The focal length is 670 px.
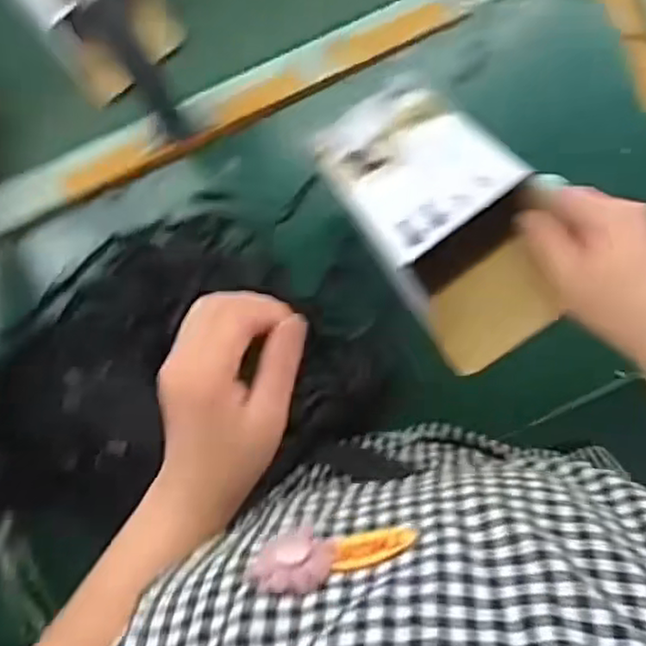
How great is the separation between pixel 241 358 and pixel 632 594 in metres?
0.21

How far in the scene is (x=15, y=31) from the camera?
2.209 ft

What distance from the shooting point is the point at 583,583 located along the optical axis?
23.1 centimetres

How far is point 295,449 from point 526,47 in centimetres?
47.3

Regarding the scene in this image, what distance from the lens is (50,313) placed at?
69.3cm

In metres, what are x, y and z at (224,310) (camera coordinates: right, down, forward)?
(-0.053, -0.006, 0.364)

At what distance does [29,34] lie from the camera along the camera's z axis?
2.218ft

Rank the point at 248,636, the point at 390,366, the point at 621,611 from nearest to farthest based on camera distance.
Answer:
the point at 621,611 < the point at 248,636 < the point at 390,366

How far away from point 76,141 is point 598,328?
0.55 m

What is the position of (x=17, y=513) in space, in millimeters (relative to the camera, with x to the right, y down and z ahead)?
(-308, 193, 674)

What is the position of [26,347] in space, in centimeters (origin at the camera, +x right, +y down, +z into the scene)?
(-30.2, 2.6, 69.2)

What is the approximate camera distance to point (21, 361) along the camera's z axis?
2.264 ft

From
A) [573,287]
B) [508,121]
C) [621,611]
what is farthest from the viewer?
[508,121]

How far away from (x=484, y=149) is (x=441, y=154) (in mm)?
29

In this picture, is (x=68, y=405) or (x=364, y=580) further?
(x=68, y=405)

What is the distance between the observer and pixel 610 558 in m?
0.25

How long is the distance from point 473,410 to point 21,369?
461 millimetres

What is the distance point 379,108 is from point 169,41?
0.26 metres

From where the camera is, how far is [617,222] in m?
0.39

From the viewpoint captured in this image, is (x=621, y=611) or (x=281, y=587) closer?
(x=621, y=611)

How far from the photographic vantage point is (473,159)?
1.503 ft

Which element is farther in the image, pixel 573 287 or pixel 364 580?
pixel 573 287

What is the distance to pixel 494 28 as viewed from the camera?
0.71 m
